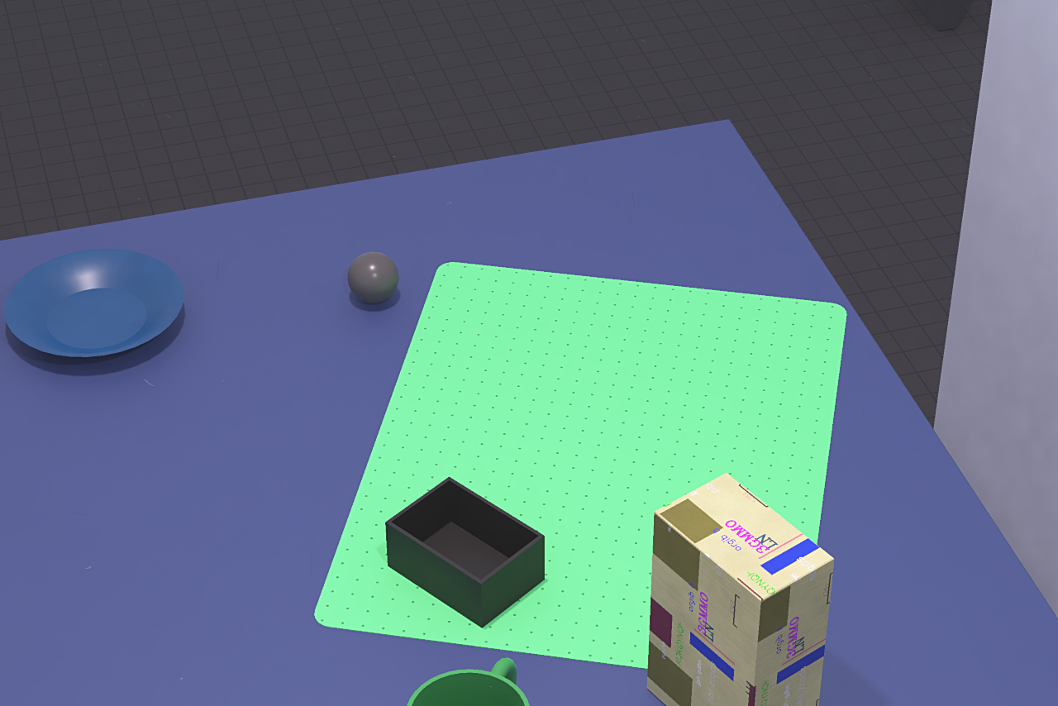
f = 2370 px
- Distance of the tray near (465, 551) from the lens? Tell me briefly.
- I'd estimate 6 feet.
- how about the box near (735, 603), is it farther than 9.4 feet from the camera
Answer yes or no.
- no
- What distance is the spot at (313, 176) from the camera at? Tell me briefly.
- Around 11 feet.
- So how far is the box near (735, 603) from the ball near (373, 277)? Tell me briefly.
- Close to 2 feet.
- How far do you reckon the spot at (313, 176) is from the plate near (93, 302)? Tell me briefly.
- About 4 feet.
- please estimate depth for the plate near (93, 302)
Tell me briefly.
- Roughly 6 feet from the viewpoint.
